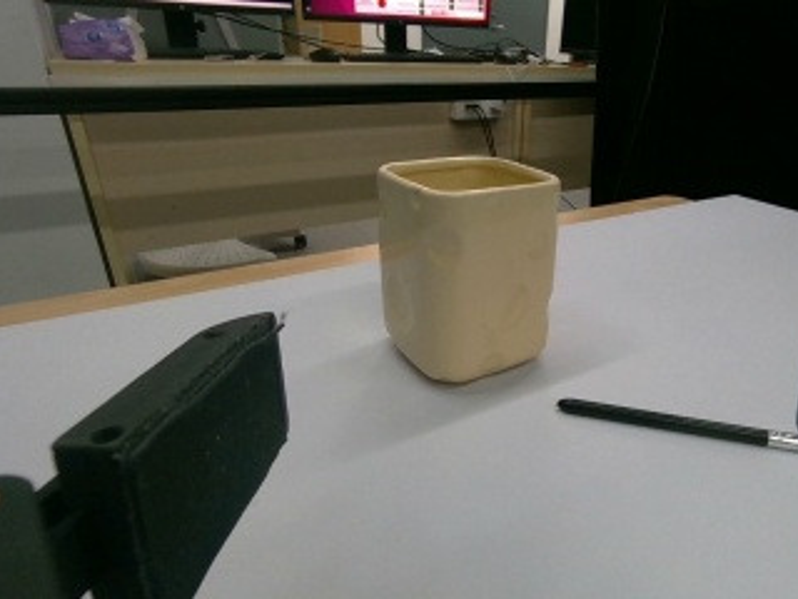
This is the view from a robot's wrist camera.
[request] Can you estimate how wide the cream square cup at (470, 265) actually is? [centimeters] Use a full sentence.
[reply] The width of the cream square cup at (470, 265) is 9.7 centimeters.
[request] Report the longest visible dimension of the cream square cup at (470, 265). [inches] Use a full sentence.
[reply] The object referred to as the cream square cup at (470, 265) is roughly 5.4 inches long.
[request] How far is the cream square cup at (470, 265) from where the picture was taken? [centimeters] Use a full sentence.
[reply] The depth of the cream square cup at (470, 265) is 26.5 centimeters.
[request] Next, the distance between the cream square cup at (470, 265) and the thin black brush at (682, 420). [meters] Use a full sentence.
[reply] The segment joining the cream square cup at (470, 265) and the thin black brush at (682, 420) has a length of 0.131 meters.
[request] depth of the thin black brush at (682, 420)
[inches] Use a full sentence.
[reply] The z-distance from the camera to the thin black brush at (682, 420) is 10.6 inches.
